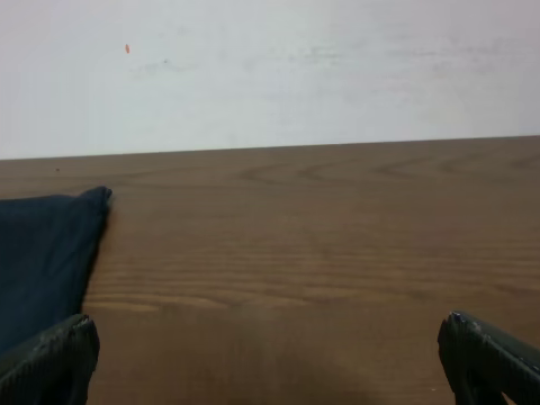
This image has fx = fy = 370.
forward reach from fingertips to the cloth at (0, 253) ... 24 cm
the cloth L-R distance from jaws ... left 28 cm
